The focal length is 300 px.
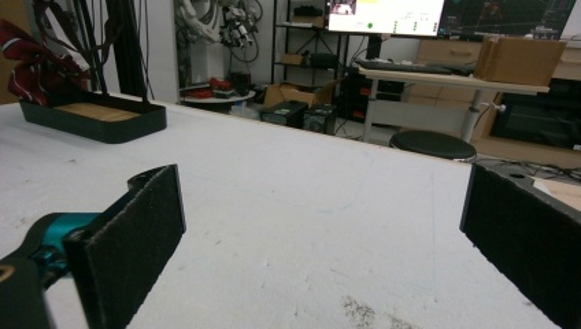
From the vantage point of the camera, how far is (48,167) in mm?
307

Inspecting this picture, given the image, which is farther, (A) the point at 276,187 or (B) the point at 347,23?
(B) the point at 347,23

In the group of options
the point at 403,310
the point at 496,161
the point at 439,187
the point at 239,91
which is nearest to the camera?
the point at 403,310

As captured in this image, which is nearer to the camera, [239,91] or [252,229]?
[252,229]

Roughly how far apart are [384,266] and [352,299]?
0.04 m

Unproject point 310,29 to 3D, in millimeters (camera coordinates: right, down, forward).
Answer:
(197, -1361, 3016)

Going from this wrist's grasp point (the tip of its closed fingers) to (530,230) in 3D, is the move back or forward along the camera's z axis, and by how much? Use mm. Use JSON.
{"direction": "back", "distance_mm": 42}

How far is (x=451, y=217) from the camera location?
27.1 cm

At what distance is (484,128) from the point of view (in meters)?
2.23

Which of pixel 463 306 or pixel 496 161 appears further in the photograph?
pixel 496 161

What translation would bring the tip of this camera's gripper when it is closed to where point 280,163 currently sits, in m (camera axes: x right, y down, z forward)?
(-0.022, -0.006, 0.241)

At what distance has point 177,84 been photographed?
251.1 centimetres

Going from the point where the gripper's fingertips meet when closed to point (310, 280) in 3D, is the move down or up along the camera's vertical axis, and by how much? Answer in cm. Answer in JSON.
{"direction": "down", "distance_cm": 6.9}

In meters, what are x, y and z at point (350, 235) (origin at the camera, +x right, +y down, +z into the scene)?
(0.047, 0.057, 0.238)

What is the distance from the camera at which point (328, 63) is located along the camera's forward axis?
287.6cm

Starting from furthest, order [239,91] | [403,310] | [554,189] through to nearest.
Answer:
1. [239,91]
2. [554,189]
3. [403,310]

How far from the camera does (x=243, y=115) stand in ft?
9.19

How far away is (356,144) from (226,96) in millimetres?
2674

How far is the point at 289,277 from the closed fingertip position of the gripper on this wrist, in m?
0.11

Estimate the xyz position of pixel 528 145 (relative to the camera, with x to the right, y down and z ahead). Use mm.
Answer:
(1725, -128, 2148)

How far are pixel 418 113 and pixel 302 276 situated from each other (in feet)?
5.95

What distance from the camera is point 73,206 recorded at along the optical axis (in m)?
0.25

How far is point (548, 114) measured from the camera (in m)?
2.07

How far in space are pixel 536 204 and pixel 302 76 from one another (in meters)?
3.38

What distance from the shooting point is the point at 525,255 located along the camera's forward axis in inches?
2.84

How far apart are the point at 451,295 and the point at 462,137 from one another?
181.7 centimetres

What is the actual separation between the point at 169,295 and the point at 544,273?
176 mm
